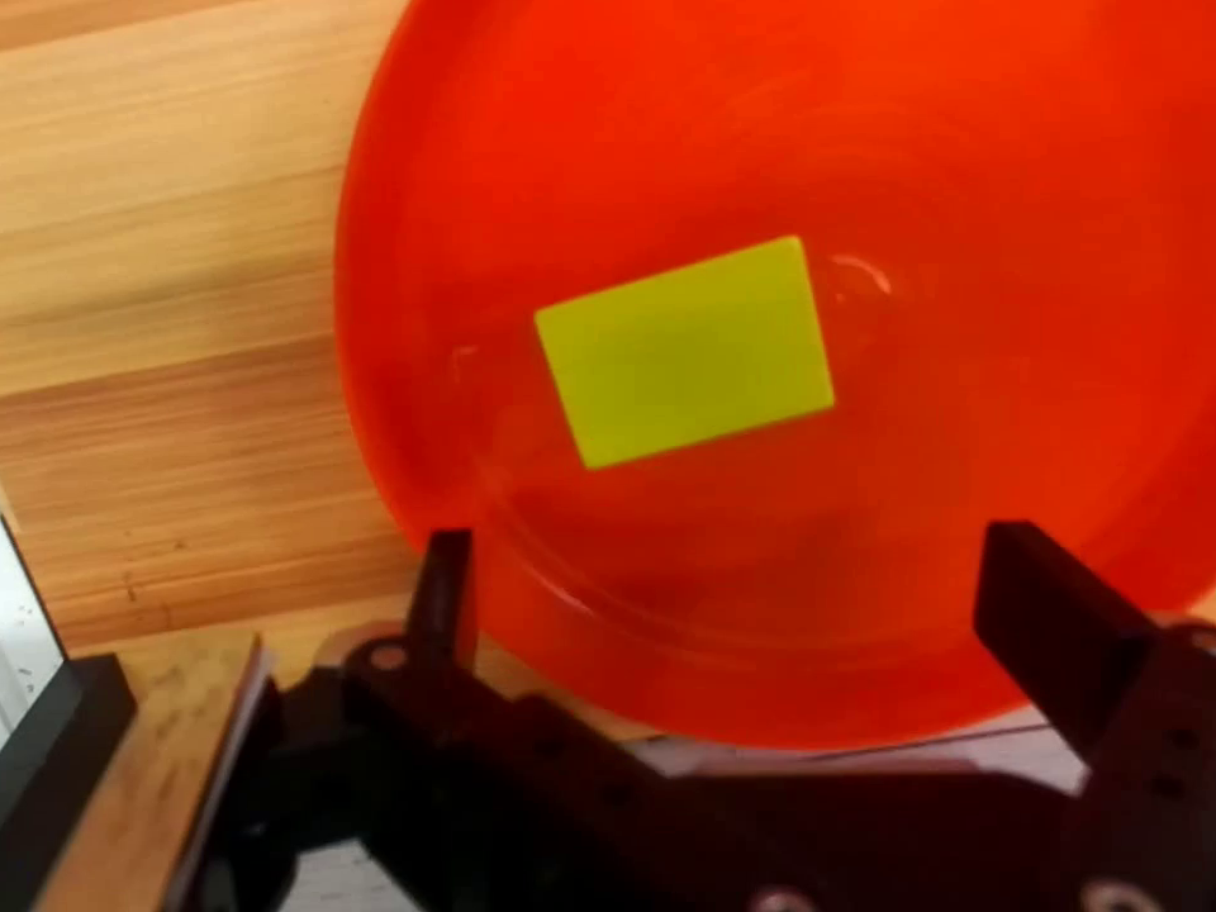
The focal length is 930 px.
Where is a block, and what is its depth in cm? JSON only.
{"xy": [687, 352], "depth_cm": 14.6}
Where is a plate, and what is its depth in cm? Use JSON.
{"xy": [1005, 318], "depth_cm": 18.3}
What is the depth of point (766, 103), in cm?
16.8
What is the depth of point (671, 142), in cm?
17.1
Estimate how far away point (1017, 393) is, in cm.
18.9
